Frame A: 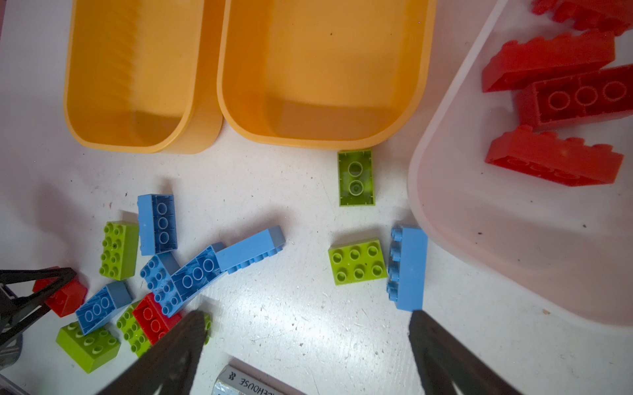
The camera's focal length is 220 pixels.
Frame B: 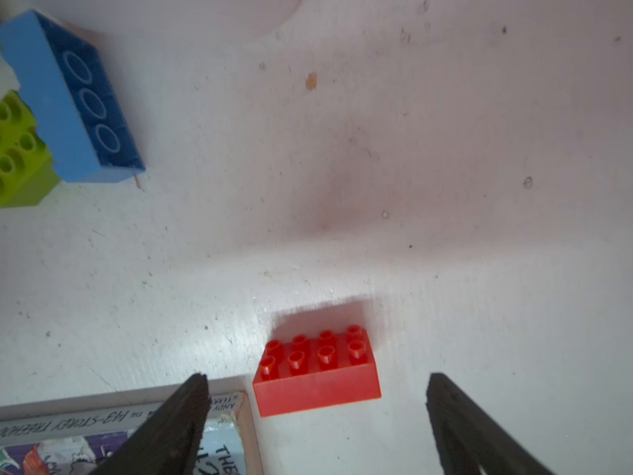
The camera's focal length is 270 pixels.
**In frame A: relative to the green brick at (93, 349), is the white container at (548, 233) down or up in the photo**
Up.

